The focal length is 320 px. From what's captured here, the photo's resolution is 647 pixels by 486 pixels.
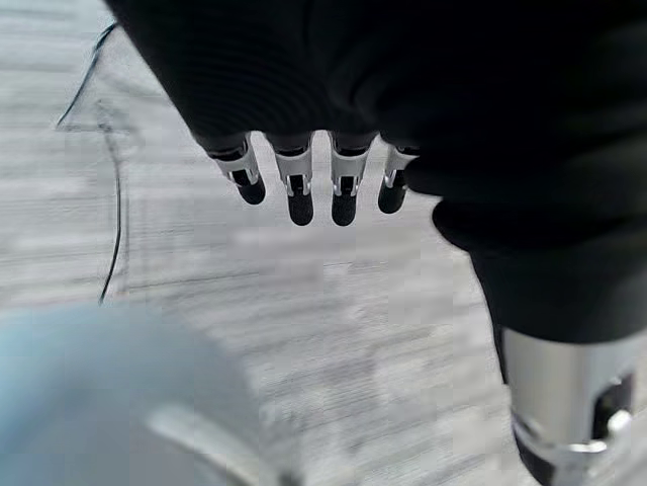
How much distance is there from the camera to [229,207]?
2.132ft

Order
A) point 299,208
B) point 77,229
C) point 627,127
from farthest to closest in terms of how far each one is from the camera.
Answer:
1. point 77,229
2. point 299,208
3. point 627,127

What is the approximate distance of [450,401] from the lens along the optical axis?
2.238 ft

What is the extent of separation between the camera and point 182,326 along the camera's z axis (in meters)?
0.543

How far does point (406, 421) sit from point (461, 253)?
0.450 meters

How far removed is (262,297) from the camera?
2.000ft

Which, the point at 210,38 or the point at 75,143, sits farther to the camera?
the point at 75,143

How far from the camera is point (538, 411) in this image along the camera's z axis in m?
0.077

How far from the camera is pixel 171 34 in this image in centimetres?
6.2

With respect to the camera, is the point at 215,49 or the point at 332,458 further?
the point at 332,458

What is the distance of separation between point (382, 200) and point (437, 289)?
0.639m

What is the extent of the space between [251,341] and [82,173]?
43.4 cm

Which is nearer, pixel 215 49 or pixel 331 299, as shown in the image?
pixel 215 49

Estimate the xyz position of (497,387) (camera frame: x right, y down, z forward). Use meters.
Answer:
(0.392, 0.293, 0.743)

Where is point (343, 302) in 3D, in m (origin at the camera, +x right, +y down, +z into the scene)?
(0.028, 0.086, 0.669)

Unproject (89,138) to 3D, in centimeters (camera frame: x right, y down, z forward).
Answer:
(-45.9, -23.6, 60.7)

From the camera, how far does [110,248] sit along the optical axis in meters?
0.552

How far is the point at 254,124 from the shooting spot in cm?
8.5

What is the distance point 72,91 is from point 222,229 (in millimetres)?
405

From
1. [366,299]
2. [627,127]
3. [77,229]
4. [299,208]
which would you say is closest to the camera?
[627,127]

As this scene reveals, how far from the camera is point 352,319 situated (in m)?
0.662

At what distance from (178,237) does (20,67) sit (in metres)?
0.467

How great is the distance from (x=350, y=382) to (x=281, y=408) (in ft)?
0.460
